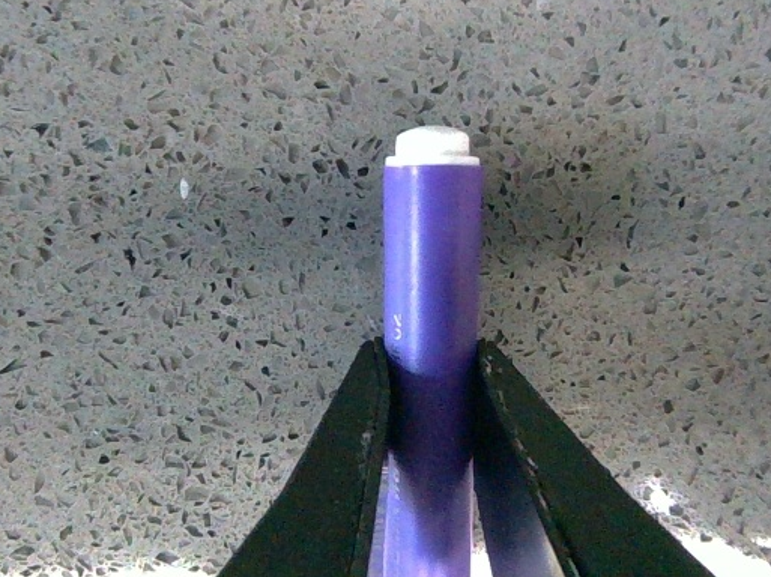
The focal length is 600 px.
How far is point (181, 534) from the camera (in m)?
0.108
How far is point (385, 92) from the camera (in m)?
0.104
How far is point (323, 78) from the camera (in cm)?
10.4
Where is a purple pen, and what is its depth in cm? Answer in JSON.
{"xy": [432, 176], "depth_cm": 8.8}
